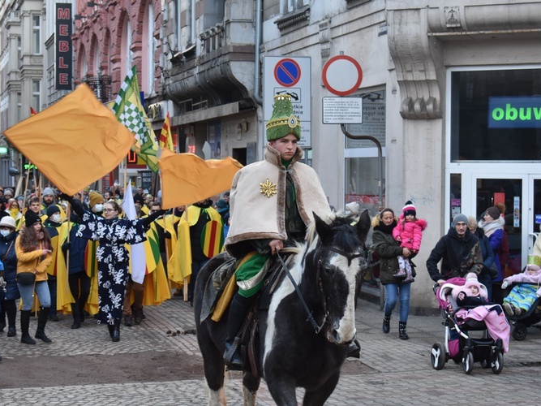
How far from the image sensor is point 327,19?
1752cm

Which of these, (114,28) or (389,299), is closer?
(389,299)

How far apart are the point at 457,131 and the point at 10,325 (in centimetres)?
711

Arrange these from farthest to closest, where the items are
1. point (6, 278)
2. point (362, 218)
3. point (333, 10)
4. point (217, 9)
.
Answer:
point (217, 9) > point (333, 10) > point (6, 278) > point (362, 218)

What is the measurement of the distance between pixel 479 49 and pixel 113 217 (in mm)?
5898

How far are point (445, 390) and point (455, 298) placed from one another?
1474 mm

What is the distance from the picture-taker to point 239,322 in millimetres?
6588

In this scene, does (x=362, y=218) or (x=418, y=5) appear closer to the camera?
(x=362, y=218)

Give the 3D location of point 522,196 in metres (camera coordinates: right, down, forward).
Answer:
(3.73, -0.10, 14.21)

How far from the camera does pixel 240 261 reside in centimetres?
679

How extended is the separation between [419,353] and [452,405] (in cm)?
272

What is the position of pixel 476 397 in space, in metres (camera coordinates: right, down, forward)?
(1.93, 1.82, 9.01)

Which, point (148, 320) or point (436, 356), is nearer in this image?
point (436, 356)

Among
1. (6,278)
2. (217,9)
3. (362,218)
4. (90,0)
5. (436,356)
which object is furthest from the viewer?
(90,0)

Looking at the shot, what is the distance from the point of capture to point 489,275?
482 inches

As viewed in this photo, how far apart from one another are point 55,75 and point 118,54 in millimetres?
13387

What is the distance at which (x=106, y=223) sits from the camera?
1257 cm

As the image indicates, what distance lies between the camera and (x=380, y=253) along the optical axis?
12.4 meters

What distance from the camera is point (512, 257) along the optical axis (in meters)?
14.3

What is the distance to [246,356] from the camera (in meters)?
6.57

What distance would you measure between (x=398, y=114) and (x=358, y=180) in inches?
86.6

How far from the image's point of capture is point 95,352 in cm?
1154

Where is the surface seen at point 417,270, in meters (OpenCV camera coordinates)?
(2.24, 1.03, 14.62)
